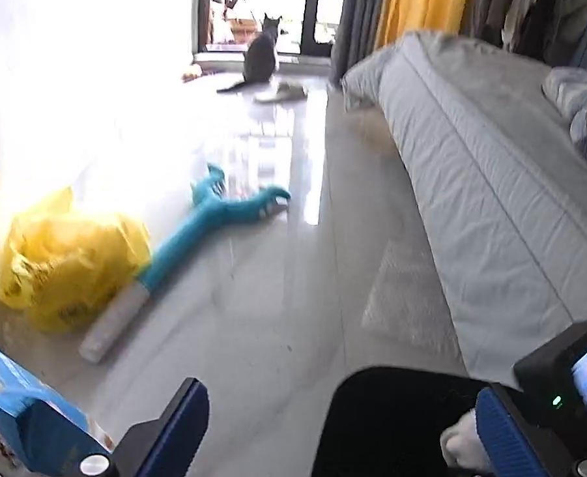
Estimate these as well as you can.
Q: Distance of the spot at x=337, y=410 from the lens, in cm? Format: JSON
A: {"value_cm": 33.6}
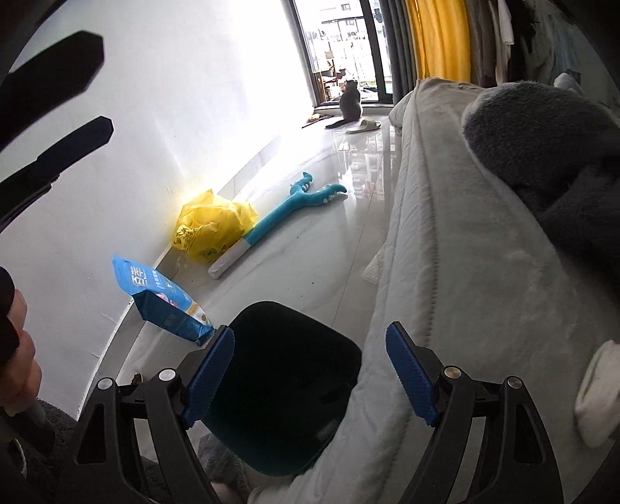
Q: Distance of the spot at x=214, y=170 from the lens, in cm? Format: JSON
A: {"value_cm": 101.9}
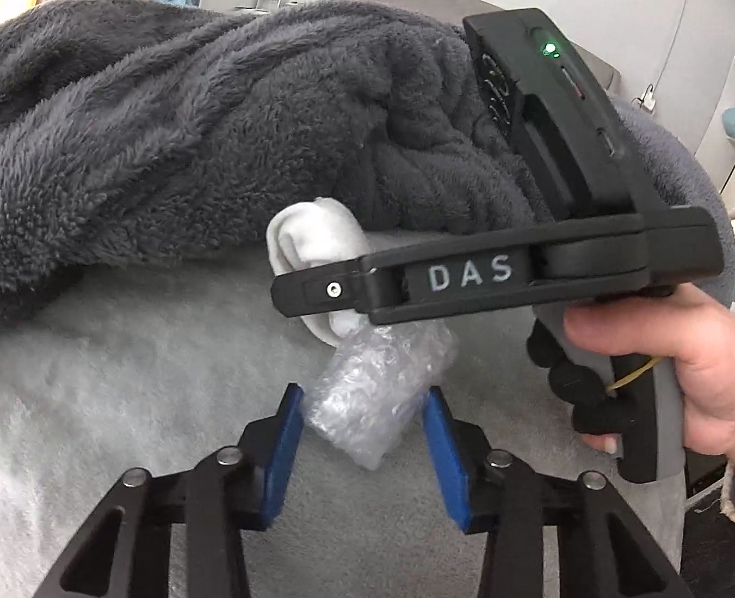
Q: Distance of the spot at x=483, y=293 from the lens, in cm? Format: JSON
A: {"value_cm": 7.8}
